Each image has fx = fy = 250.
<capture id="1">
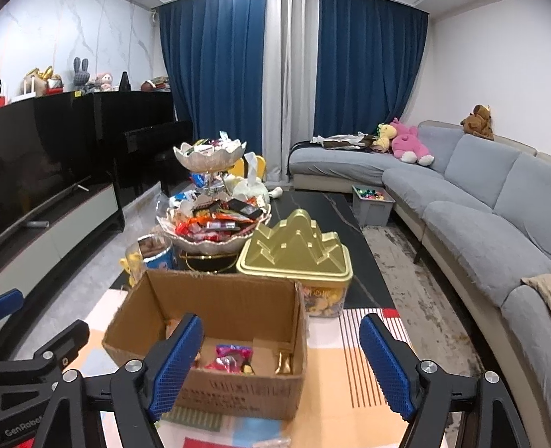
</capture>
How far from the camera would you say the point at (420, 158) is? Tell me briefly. Roughly 187 cm.
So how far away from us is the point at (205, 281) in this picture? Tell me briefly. 33 cm.
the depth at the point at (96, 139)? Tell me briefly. Its depth is about 138 cm.
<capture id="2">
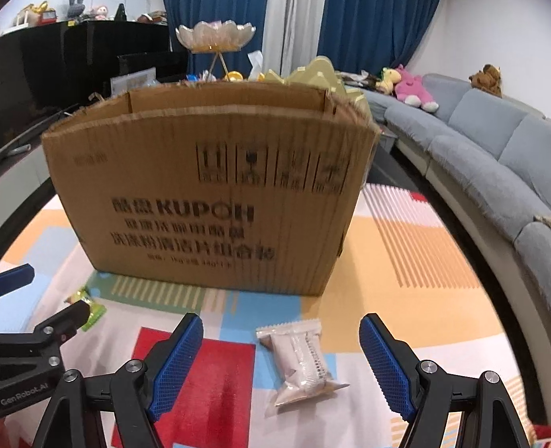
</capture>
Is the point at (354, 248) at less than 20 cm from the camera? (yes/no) No
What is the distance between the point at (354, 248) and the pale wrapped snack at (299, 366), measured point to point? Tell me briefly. Approximately 16 cm.
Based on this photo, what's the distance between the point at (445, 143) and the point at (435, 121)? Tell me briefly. approx 59 cm
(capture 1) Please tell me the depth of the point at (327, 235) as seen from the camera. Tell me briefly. Roughly 43 cm.
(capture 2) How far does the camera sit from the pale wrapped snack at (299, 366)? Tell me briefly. Looks like 13 cm.
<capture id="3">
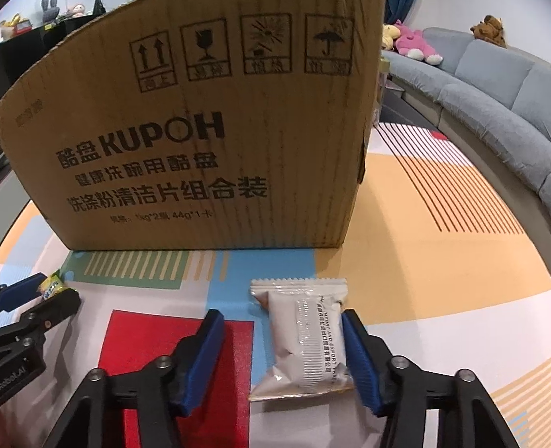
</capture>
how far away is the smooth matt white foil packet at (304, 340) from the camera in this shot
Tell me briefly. Around 10 cm.
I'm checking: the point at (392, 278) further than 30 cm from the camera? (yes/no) No
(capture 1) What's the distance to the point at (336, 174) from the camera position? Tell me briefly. It's roughly 184 cm from the lens.
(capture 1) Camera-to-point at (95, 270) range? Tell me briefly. The depth is 120 cm.
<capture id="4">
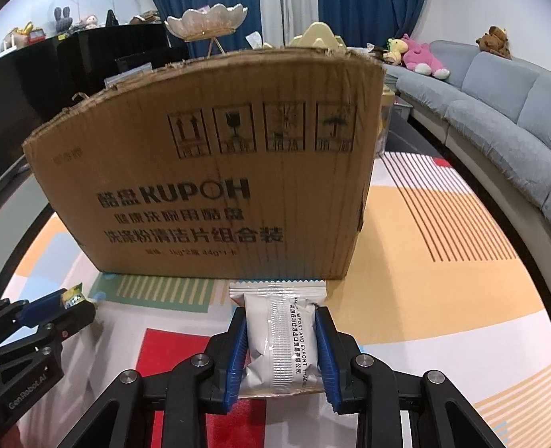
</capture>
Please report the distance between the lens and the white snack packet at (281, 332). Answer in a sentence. The camera is 9 cm from the white snack packet at (281, 332).
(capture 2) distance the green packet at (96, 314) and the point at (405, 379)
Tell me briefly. It's about 23 cm.
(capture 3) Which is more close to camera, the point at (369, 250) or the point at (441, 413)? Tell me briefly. Going with the point at (441, 413).
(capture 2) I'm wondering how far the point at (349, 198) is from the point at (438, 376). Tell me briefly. I'd say 11 cm.
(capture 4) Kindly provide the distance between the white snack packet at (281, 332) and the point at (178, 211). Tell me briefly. Close to 9 cm.
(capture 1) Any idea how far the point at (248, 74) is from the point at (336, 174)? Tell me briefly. ~145 cm
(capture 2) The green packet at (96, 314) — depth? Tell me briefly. About 16 cm.
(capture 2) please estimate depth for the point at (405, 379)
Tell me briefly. It's 6 cm away.
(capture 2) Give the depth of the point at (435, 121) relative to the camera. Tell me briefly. About 131 cm from the camera.
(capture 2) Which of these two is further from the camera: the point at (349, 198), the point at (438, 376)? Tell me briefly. It would be the point at (349, 198).
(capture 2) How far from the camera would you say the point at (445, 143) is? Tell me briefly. That's 90 cm.
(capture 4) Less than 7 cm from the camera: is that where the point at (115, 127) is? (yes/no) No
